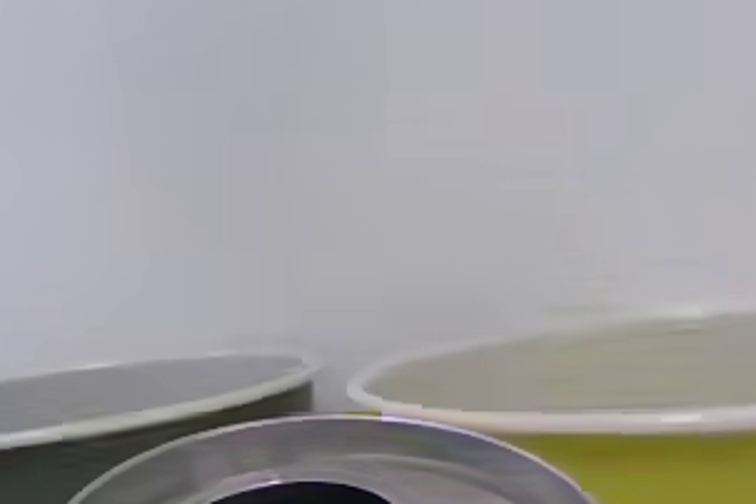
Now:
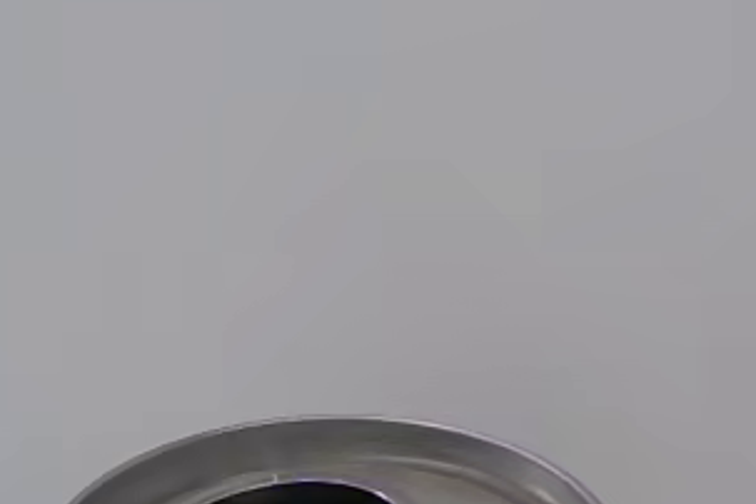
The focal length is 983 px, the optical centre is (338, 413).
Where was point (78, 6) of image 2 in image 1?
out of view
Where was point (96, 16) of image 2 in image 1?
out of view
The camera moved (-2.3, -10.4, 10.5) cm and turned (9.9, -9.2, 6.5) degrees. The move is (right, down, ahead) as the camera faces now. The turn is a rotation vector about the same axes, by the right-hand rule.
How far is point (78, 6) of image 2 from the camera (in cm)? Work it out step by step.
Same point in image 1: out of view, so can't triangulate
Depth: about 39.9 cm
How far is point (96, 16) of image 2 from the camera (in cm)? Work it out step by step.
Same point in image 1: out of view, so can't triangulate
Depth: about 39.7 cm
